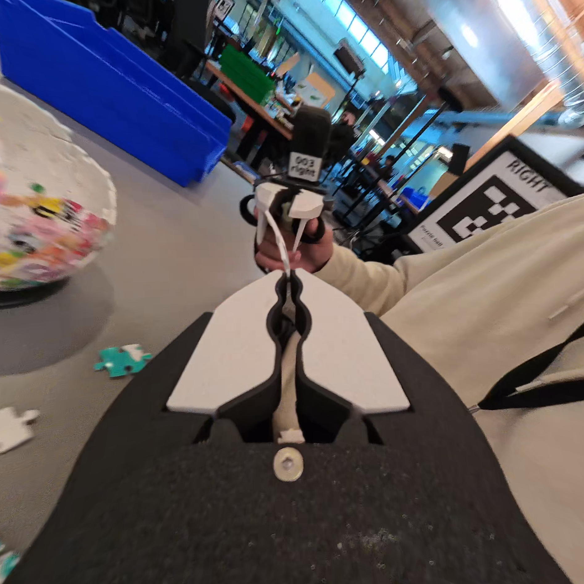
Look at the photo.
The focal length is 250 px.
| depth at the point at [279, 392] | 74 millimetres. |
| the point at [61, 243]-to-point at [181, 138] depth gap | 235 millimetres. |
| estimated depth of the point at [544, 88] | 3037 millimetres. |
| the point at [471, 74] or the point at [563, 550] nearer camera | The point at [563, 550]. |
